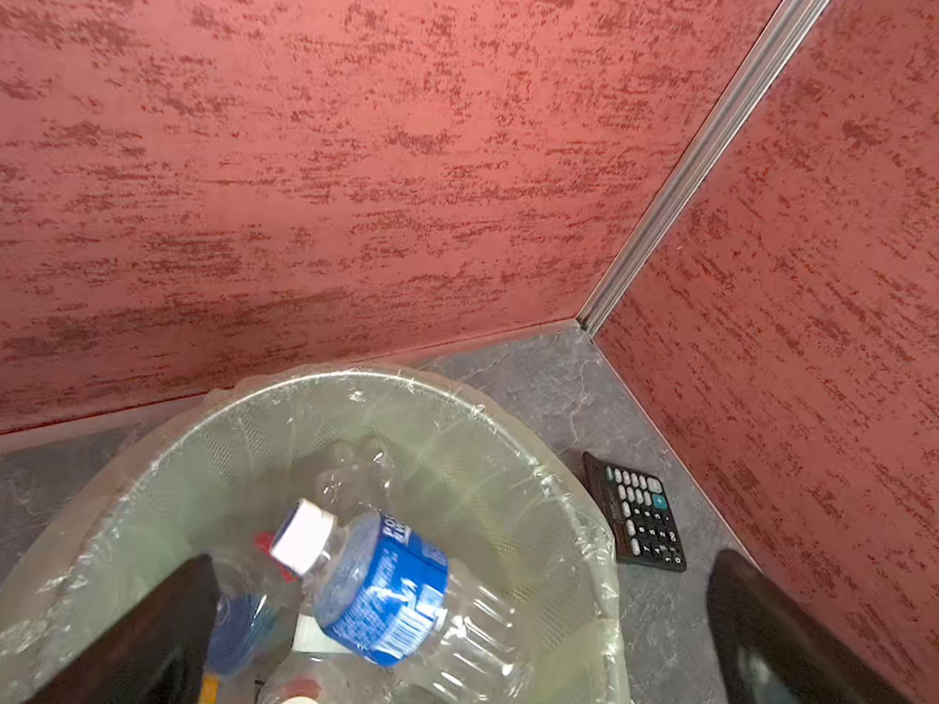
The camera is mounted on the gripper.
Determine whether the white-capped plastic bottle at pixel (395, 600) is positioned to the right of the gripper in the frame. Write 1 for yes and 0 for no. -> 0
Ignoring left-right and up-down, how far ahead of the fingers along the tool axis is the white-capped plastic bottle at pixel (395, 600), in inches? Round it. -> 4
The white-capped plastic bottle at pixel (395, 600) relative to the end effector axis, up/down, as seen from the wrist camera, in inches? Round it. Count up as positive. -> -7
